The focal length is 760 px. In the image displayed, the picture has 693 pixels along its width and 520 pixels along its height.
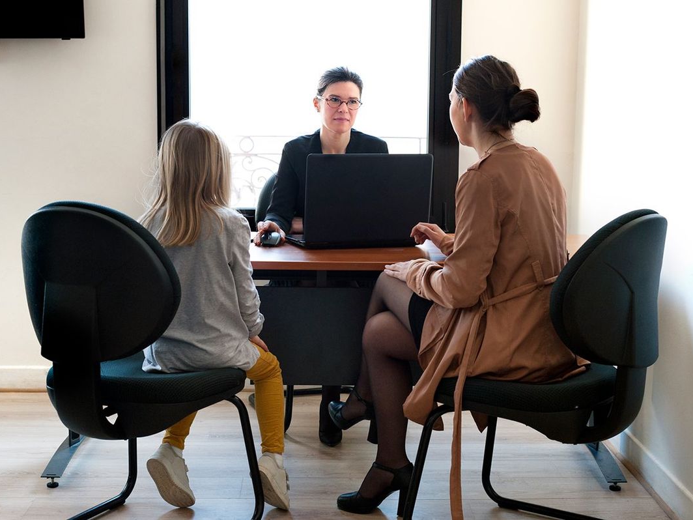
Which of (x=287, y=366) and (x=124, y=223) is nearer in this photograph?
(x=124, y=223)

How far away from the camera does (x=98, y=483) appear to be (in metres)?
2.28

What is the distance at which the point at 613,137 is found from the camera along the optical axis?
270 cm

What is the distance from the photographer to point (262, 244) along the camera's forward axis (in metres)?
2.29

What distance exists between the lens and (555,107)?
3.16m

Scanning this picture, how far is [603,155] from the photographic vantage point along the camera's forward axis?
2794 millimetres

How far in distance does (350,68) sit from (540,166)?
4.64ft

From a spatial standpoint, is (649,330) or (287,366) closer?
(649,330)

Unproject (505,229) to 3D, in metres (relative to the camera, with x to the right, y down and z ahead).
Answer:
(0.36, -0.07, 1.71)

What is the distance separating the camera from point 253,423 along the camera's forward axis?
9.39 ft

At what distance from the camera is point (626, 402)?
1.69m

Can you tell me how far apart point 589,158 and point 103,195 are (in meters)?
1.98

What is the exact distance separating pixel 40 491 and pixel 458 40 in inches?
90.0

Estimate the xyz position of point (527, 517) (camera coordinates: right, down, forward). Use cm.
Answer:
(50, 71, 210)

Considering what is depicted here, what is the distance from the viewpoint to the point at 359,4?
3.20 metres

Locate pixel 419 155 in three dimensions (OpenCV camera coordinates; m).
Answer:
(0.21, -0.30, 2.18)

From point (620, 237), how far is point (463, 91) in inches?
20.4

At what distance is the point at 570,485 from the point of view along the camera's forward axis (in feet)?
7.55

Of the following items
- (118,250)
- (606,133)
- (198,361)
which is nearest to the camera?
(118,250)

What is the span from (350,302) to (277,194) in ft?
2.08

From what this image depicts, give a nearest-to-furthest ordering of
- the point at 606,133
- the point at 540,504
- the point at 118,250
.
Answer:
the point at 118,250, the point at 540,504, the point at 606,133

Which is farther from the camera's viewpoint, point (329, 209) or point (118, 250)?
point (329, 209)

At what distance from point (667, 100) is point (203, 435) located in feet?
6.14
